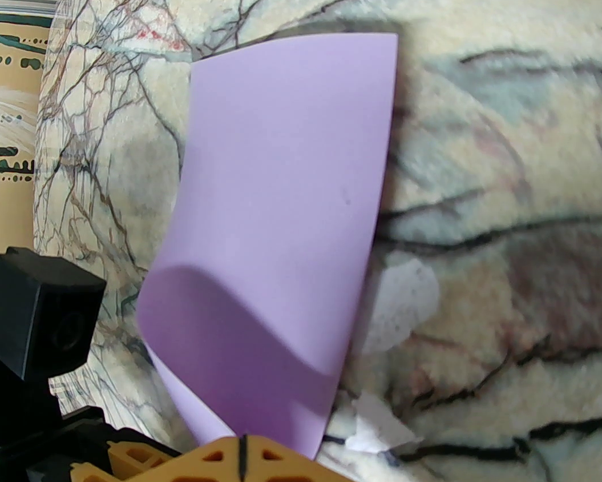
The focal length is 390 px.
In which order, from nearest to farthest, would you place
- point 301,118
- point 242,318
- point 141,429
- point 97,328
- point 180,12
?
point 301,118, point 242,318, point 180,12, point 141,429, point 97,328

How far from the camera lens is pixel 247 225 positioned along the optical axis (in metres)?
0.127

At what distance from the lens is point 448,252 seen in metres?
0.083

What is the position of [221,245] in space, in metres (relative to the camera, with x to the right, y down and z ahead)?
(-0.028, 0.002, 0.136)

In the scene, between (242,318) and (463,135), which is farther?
(242,318)

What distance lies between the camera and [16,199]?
1.684 ft

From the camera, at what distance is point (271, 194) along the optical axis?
0.119 m

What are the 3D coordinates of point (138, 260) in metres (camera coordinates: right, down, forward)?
(-0.088, 0.011, 0.195)

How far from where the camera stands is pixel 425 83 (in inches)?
3.27

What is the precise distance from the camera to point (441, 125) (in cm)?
8.2

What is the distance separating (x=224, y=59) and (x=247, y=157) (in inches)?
1.69

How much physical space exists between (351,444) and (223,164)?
10.4cm

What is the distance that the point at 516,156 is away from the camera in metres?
0.070

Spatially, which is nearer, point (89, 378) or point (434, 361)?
point (434, 361)

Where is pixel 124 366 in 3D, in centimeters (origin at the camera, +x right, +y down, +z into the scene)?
(-11.5, 8.5, 22.6)

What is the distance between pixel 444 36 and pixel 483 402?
0.086 metres

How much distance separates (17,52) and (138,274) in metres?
0.596

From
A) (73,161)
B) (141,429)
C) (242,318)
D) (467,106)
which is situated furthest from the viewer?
(73,161)

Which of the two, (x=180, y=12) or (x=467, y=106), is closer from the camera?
(x=467, y=106)

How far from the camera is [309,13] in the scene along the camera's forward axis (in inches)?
4.13

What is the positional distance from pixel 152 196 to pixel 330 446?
0.461 feet

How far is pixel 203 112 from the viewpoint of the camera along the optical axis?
0.468ft

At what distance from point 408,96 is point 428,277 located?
0.044m
